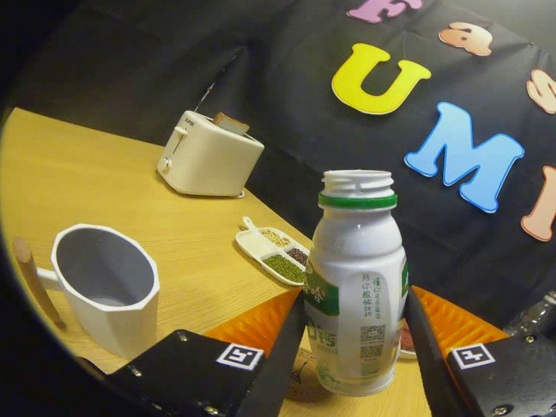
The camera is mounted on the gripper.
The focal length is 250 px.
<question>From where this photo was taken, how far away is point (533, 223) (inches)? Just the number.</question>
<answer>17.4</answer>
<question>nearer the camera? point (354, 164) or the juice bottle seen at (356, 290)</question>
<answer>juice bottle seen at (356, 290)</answer>
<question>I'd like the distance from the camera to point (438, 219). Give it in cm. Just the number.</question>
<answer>59.6</answer>
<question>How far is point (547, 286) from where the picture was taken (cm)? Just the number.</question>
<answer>40.1</answer>
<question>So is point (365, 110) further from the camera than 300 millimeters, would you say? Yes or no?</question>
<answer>Yes</answer>
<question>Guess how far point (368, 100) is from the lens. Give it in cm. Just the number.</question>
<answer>67.8</answer>
